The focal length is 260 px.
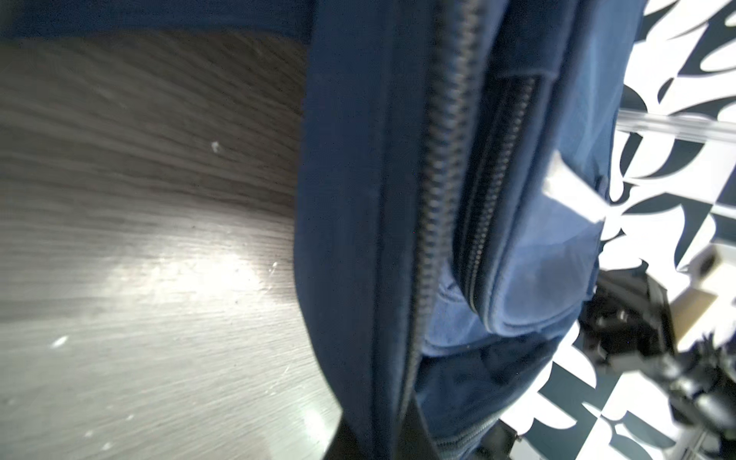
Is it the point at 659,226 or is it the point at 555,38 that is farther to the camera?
the point at 659,226

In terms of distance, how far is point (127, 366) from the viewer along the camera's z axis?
3.76 inches

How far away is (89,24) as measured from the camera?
6.2 cm

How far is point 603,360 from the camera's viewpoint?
0.859 feet

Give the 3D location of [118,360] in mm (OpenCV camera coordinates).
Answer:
(-93, 47, 92)

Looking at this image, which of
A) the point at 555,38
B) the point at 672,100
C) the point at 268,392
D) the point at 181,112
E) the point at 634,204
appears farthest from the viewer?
the point at 634,204

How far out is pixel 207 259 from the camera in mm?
103

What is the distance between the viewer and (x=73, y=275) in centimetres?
7.6

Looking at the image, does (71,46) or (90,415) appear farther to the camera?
(90,415)

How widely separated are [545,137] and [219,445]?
20.6 cm

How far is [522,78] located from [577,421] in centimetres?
94.3

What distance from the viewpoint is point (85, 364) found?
8.6 centimetres

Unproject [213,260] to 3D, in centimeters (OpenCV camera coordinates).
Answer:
(-6.6, 1.5, 10.4)

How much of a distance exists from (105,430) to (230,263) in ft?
0.235

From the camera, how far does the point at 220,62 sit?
8.3 cm

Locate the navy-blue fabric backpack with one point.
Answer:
(358, 239)

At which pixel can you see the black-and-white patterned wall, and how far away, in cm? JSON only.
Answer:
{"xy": [676, 191], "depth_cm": 64.2}

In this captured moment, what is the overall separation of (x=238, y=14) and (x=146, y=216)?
67 millimetres

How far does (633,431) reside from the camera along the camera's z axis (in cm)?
61.5
